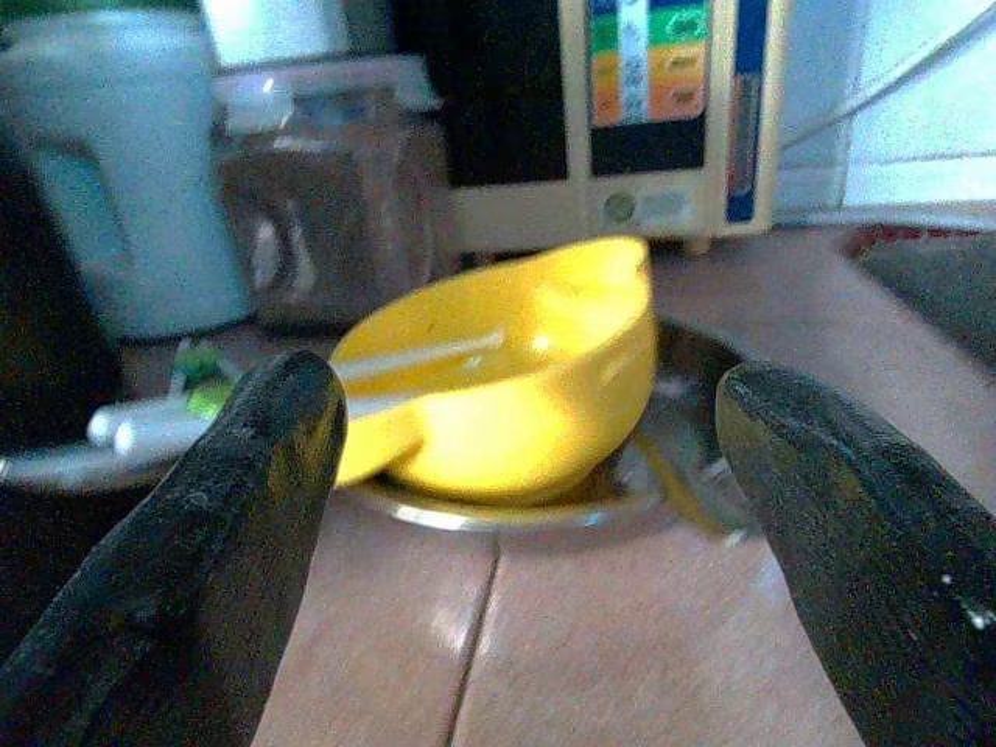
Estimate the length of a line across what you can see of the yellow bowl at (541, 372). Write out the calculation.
Actual size ≈ 9.8 cm
Edges: (360, 379), (654, 368)
Size in the image = √((654 − 360)² + (379 − 368)²) = 294 px
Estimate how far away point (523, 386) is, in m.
0.172
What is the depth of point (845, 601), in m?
0.073
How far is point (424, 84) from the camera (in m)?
0.359
